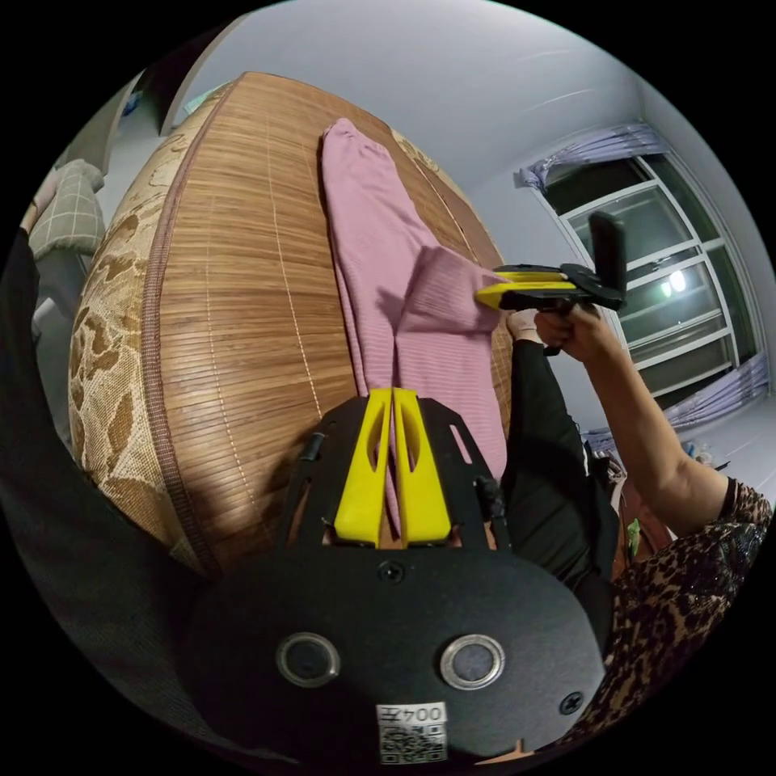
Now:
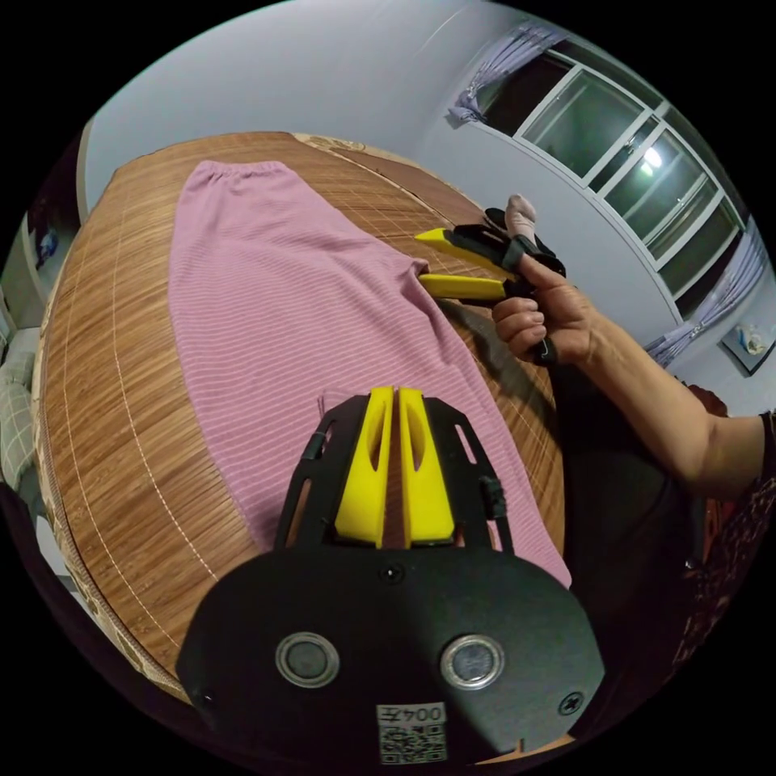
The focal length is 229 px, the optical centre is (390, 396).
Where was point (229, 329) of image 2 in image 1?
[354, 234]
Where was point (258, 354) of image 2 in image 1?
[368, 256]
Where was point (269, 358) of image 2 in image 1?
[373, 262]
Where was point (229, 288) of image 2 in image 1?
[355, 213]
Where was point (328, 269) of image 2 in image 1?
[407, 238]
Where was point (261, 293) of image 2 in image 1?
[372, 228]
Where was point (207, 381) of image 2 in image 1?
[339, 250]
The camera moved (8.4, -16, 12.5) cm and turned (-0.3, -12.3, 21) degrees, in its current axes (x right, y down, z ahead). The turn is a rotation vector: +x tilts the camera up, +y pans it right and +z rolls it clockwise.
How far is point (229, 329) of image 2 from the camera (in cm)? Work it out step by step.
In image 1: (354, 234)
Lens distortion: too large to triangulate
Depth by eye ≈ 19.1 cm
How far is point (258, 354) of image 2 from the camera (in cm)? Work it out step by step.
In image 1: (368, 256)
Lens distortion: too large to triangulate
Depth by eye ≈ 19.4 cm
